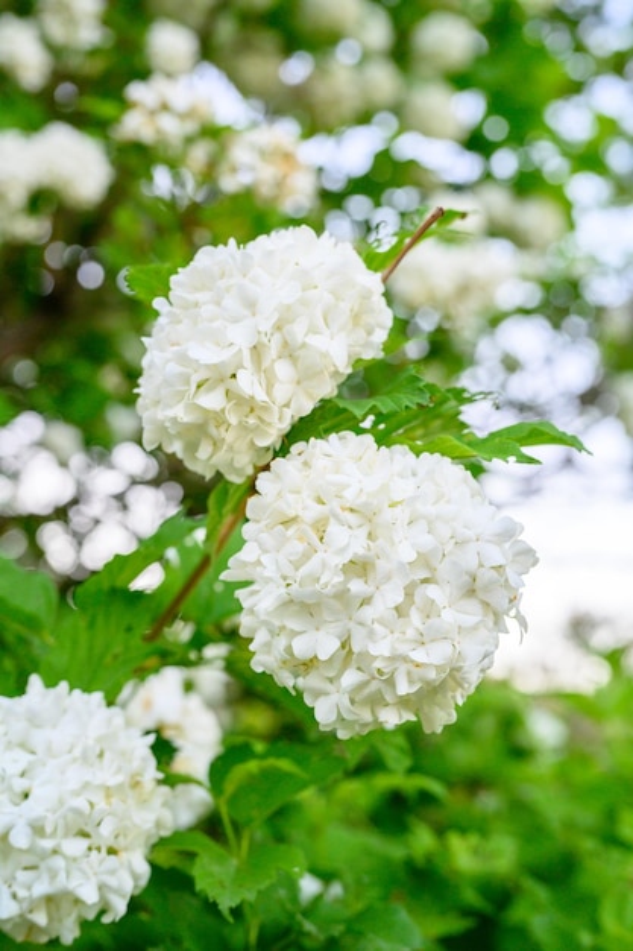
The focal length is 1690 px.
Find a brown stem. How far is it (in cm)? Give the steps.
Pixel: (196, 573)
Edges: (148, 641), (248, 496)
Apparent span = sqrt((248 - 148)^2 + (641 - 496)^2) = 176 px
True span: about 4.9 cm
Distance from the camera = focal length * true span / apparent span = 1690 * 4.9 / 176 = 47.1 cm
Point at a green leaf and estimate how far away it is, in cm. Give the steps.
Pixel: (229, 869)
Edges: (152, 859), (299, 874)
Apparent span = sqrt((299 - 152)^2 + (874 - 859)^2) = 148 px
True span: about 3.7 cm
Distance from the camera = focal length * true span / apparent span = 1690 * 3.7 / 148 = 42.2 cm
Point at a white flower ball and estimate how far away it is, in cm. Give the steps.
Pixel: (375, 582)
Edges: (293, 448), (454, 719)
Apparent span = sqrt((454 - 293)^2 + (719 - 448)^2) = 315 px
True span: about 6.9 cm
Distance from the camera = focal length * true span / apparent span = 1690 * 6.9 / 315 = 37.0 cm
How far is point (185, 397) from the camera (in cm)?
39.5
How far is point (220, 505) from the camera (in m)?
0.437
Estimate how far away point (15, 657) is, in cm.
47.3
